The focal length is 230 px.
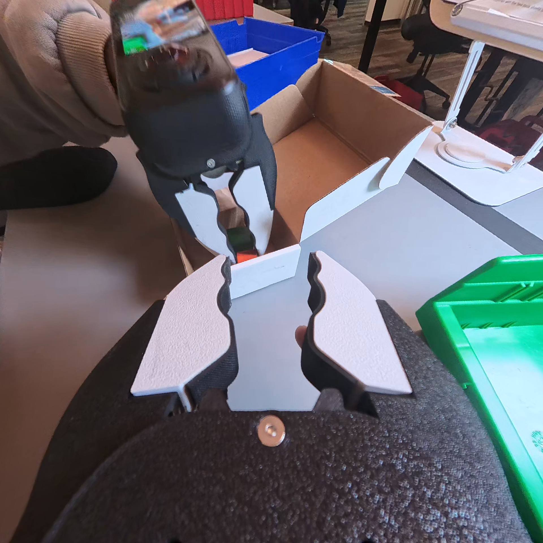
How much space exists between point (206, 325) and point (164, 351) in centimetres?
1.5

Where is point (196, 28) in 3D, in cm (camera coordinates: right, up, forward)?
(-3.3, 10.6, 10.0)

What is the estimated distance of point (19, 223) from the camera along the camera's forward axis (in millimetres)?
296

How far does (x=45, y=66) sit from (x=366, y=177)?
0.844 ft

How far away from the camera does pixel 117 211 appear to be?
312 mm

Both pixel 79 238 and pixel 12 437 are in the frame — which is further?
pixel 79 238

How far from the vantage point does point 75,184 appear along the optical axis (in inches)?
12.31

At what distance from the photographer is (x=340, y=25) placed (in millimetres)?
3777

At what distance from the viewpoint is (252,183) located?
0.598 feet

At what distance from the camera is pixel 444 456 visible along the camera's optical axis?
49 mm

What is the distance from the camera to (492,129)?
1314 millimetres

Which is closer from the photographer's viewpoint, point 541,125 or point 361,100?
point 361,100

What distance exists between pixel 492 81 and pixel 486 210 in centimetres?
377.6

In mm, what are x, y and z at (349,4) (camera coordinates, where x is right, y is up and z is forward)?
(1541, 5264, 4490)

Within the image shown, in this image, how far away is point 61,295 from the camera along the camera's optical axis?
0.790 ft

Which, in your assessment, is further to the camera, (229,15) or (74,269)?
(229,15)

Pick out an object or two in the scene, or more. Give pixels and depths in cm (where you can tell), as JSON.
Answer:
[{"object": "green cube", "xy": [239, 237], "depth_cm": 25.1}, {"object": "orange-red cube", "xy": [245, 256]}, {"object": "green bin", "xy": [499, 338], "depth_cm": 22.2}, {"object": "blue bin", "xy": [273, 50]}, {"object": "box", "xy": [264, 273], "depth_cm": 22.3}]

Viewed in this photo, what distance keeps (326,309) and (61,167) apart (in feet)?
1.45
